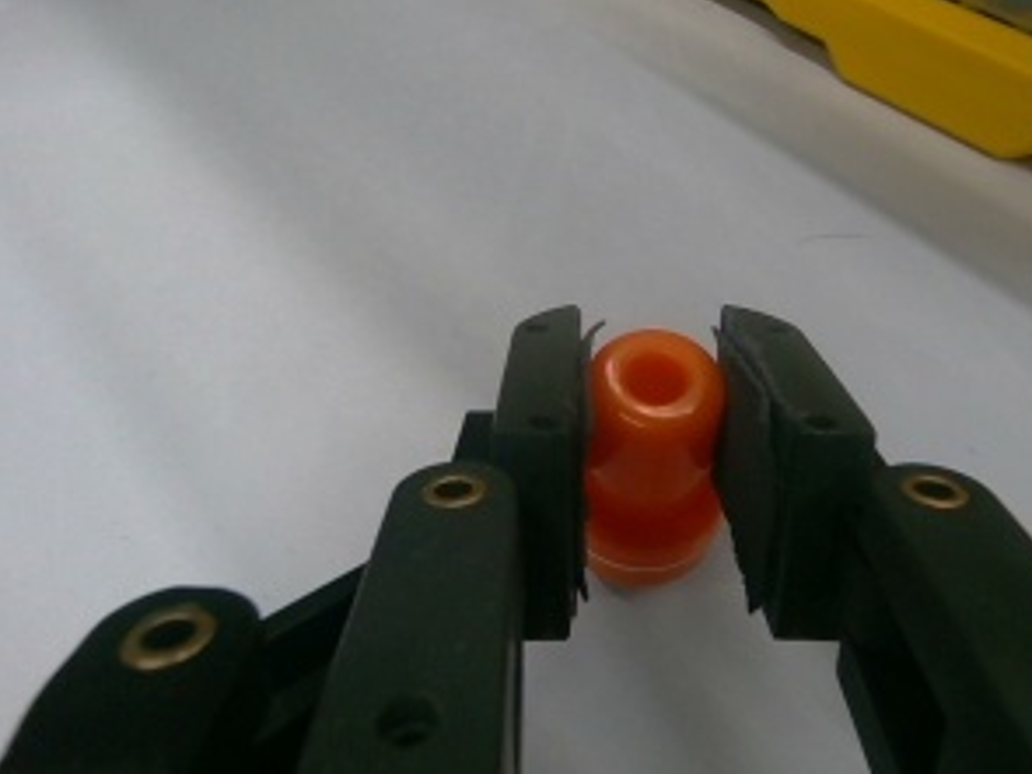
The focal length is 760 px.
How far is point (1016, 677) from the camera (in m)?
0.05
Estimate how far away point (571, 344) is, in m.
0.10
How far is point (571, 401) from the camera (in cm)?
8.2
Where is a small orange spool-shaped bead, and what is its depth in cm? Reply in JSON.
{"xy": [655, 376], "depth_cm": 9.9}
